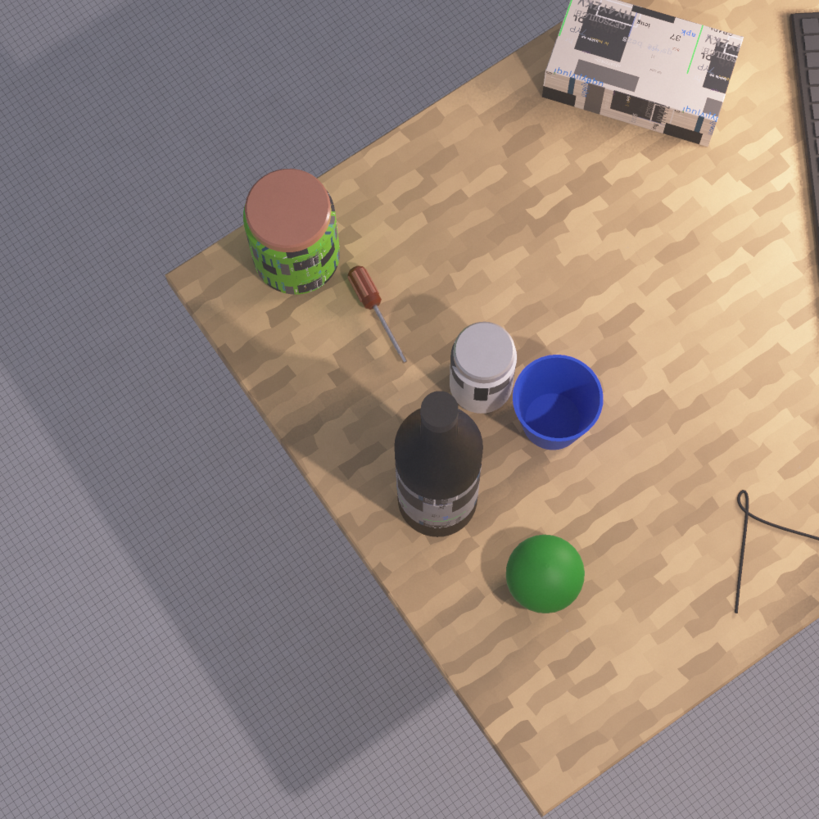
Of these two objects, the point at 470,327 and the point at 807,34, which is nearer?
the point at 470,327

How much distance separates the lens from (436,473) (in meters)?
1.535

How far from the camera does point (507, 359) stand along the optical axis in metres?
1.666

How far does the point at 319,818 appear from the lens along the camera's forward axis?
90.36 inches

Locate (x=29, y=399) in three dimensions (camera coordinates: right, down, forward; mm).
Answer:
(-509, -14, 2453)

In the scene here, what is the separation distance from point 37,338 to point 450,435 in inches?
44.71

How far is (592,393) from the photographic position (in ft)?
5.610

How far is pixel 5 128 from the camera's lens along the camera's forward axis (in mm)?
2565

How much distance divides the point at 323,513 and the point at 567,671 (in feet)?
2.506

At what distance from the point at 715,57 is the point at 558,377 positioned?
1.183 ft

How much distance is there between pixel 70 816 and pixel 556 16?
128.1 centimetres

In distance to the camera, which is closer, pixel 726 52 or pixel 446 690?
pixel 726 52

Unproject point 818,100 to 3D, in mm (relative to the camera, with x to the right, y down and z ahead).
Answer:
(410, -310, 1836)

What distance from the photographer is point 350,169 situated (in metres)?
1.838

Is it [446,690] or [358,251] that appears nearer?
[358,251]

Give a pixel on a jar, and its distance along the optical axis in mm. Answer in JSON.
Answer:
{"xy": [482, 367], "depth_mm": 1665}

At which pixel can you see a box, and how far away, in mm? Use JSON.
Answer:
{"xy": [642, 67], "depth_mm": 1800}

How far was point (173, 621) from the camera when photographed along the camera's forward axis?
7.766ft

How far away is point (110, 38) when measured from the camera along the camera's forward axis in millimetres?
2603
